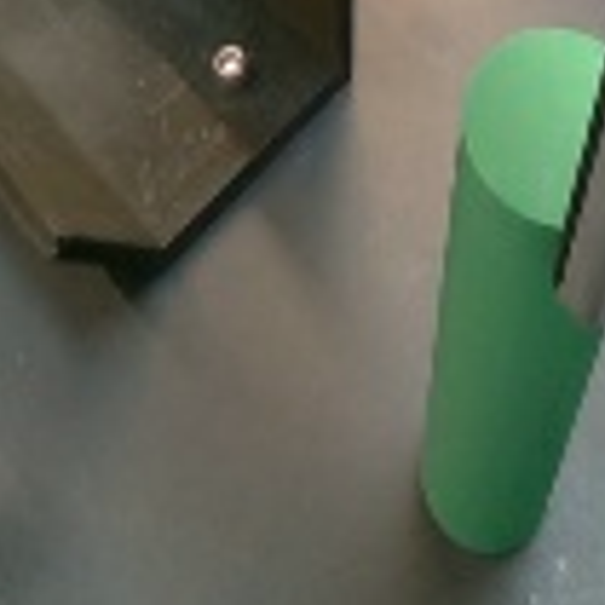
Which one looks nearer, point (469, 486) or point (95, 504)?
point (469, 486)

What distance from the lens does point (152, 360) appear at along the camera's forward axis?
0.801 ft

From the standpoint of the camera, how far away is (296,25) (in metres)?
0.280

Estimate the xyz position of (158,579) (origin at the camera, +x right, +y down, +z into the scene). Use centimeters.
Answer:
(-3.4, 4.9, 22.0)

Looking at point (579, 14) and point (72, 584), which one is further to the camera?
point (579, 14)

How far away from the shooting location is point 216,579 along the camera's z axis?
219 mm

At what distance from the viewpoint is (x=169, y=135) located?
0.266m

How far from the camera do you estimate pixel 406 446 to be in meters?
0.231

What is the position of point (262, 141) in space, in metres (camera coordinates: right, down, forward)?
(-0.012, -0.036, 0.264)

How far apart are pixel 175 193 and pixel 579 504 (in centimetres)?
12.6

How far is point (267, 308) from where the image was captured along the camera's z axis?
24.9 centimetres

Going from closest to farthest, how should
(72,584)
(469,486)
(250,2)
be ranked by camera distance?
(469,486) < (72,584) < (250,2)

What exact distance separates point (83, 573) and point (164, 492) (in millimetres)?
23

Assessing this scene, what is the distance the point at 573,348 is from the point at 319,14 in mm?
140

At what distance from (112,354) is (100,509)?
0.033m

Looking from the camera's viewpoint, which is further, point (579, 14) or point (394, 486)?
point (579, 14)

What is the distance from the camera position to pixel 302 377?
240 mm

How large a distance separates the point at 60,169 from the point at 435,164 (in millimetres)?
107

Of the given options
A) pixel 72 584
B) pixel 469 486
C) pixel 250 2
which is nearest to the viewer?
pixel 469 486

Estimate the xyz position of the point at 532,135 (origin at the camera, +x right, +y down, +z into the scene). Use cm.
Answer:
(3.7, -2.0, 14.2)

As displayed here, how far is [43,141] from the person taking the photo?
0.252 m

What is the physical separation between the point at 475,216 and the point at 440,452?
6.6 centimetres

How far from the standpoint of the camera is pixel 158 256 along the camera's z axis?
250 mm
